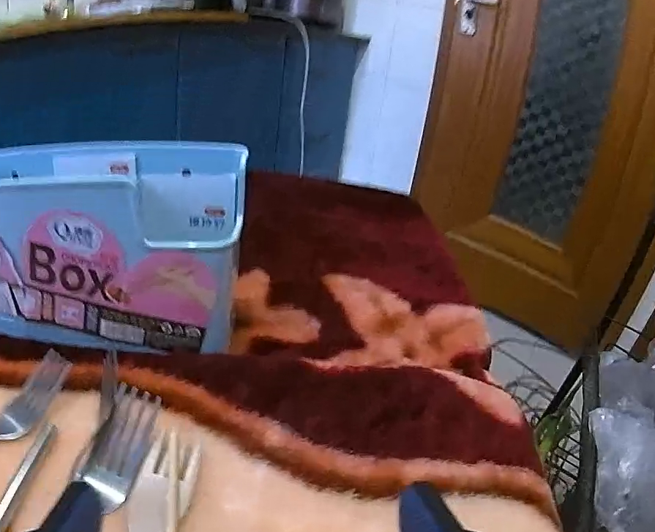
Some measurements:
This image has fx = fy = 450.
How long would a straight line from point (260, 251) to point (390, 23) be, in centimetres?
about 135.4 centimetres
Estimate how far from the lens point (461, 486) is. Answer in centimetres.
about 19.8 centimetres
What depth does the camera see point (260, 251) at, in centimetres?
about 36.3 centimetres
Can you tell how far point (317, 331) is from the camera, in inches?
about 11.9 inches
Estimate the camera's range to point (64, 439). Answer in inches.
about 7.0 inches
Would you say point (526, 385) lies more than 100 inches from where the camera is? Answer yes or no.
no
